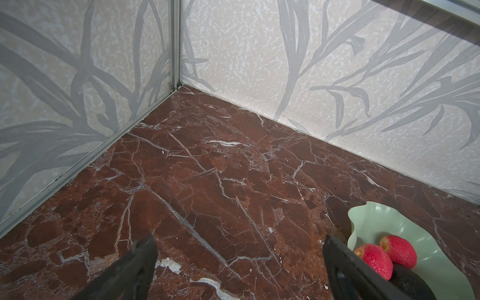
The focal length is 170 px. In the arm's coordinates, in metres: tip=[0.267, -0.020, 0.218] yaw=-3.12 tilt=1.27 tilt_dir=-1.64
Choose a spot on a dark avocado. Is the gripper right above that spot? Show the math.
Dark avocado: at (404, 279)
Spot straight below the gripper: (196, 298)
Error right in the image: about 0.338 m
Error up in the image: about 0.022 m
Image right, in the arm's axes = (cos(yaw), sin(yaw)) = (cos(-3.12), sin(-3.12)) = (-1.000, -0.022)
Image up, in the arm's axes = (-sin(yaw), cos(yaw)) = (0.022, -1.000)
Move = error right * image right + error up * image up = 0.338 * (-1.000, -0.022) + 0.022 * (0.022, -1.000) = (-0.338, -0.029) m
New position = tip + move = (0.267, -0.020) + (-0.338, -0.029) = (-0.071, -0.049) m
Length of the move = sqrt((-0.338)^2 + (-0.029)^2) = 0.339 m
Lined up (within 0.02 m)? 0.339 >= 0.02, so no
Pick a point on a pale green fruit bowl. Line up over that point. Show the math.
Pale green fruit bowl: at (377, 221)
Spot straight below the gripper: (196, 298)
Error right in the image: about 0.367 m
Error up in the image: about 0.122 m
Image right, in the arm's axes = (cos(yaw), sin(yaw)) = (cos(-3.12), sin(-3.12)) = (-1.000, -0.022)
Image up, in the arm's axes = (-sin(yaw), cos(yaw)) = (0.022, -1.000)
Move = error right * image right + error up * image up = 0.367 * (-1.000, -0.022) + 0.122 * (0.022, -1.000) = (-0.364, -0.130) m
New position = tip + move = (0.267, -0.020) + (-0.364, -0.130) = (-0.097, -0.150) m
Length of the move = sqrt((-0.364)^2 + (-0.130)^2) = 0.387 m
Lined up already (within 0.02 m)? 0.387 >= 0.02, so no
